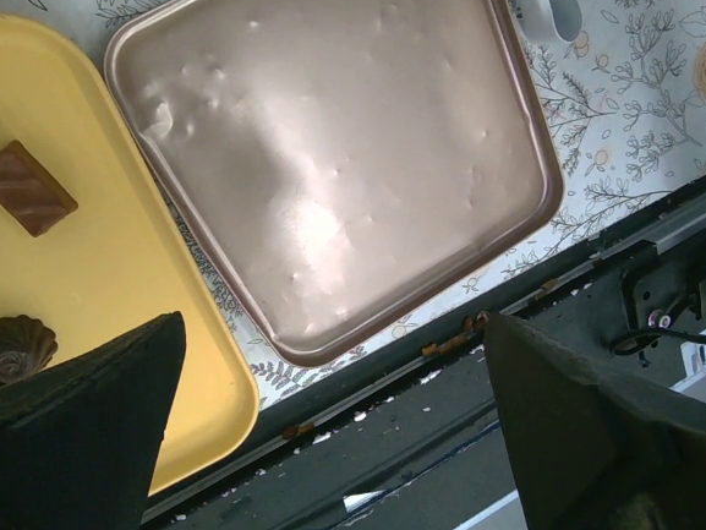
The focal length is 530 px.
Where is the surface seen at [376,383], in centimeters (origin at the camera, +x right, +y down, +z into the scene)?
(1.4, 7.0, 31.3)

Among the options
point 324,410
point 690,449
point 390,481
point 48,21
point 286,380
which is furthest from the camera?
point 390,481

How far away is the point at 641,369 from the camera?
0.373 meters

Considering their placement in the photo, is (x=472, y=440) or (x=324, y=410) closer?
(x=324, y=410)

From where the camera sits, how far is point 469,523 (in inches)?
14.23

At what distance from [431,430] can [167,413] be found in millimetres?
229

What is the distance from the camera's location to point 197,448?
0.274m

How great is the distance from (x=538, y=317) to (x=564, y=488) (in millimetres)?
247

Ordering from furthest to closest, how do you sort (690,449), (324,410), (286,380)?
1. (324,410)
2. (286,380)
3. (690,449)

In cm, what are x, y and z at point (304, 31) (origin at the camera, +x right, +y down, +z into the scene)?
(-2.2, -10.7, 23.9)

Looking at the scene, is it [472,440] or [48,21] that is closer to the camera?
[48,21]

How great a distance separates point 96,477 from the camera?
0.094 meters

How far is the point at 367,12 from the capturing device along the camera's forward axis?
24.6 centimetres

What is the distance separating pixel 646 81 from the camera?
1.022 feet

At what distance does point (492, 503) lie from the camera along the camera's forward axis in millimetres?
363

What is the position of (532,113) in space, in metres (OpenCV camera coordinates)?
(0.099, -0.084, 0.291)

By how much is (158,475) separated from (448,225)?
0.203 meters

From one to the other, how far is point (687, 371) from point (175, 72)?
401 millimetres

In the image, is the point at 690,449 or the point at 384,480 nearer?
the point at 690,449

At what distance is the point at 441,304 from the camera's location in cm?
30.7

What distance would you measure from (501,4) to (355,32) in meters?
0.081

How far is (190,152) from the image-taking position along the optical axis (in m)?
0.238

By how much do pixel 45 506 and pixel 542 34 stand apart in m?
0.285
